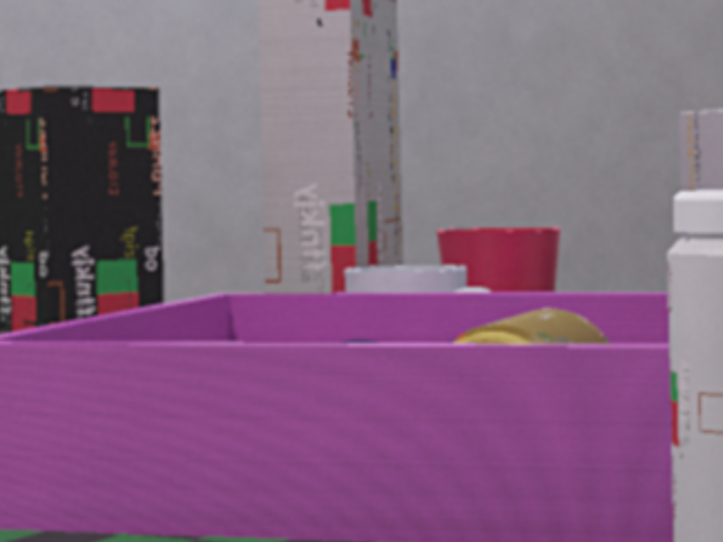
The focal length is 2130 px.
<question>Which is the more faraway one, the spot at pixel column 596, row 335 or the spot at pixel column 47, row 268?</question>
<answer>spot at pixel column 47, row 268</answer>
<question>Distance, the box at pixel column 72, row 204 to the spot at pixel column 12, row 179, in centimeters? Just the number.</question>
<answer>4.3</answer>
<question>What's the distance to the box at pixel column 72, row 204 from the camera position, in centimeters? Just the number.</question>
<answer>115.3</answer>
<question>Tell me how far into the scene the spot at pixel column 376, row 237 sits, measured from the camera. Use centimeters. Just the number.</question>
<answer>130.5</answer>
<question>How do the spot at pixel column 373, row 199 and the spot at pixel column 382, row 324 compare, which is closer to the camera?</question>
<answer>spot at pixel column 382, row 324</answer>
